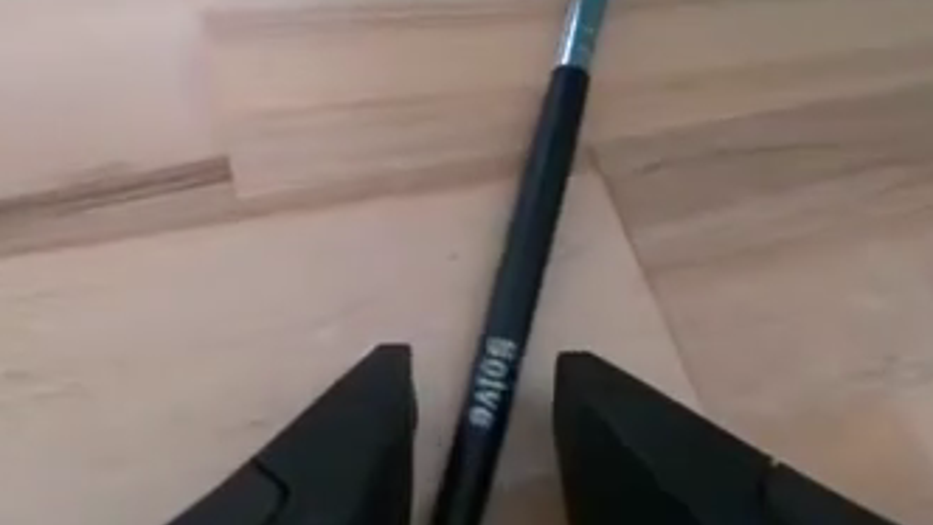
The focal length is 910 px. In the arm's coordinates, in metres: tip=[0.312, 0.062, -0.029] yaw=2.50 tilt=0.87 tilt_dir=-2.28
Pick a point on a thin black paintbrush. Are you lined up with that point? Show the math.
Thin black paintbrush: pixel (524, 234)
Going straight down, the gripper lands at: (487, 399)
Error right in the picture ≈ 0.004 m
Error up in the picture ≈ 0.020 m
Picture right, in the arm's axes = (cos(yaw), sin(yaw)) = (cos(2.50), sin(2.50)) = (-0.801, 0.598)
Picture up, in the arm's axes = (-sin(yaw), cos(yaw)) = (-0.598, -0.801)
Move = error right × picture right + error up × picture up = 0.004 × (-0.801, 0.598) + 0.020 × (-0.598, -0.801) = (-0.015, -0.014) m
Goal = tip + move = (0.312, 0.062) + (-0.015, -0.014) = (0.297, 0.048) m
Length of the move = √((-0.015)² + (-0.014)²) = 0.021 m
Lined up (within 0.02 m)? 0.021 ≥ 0.02, so no
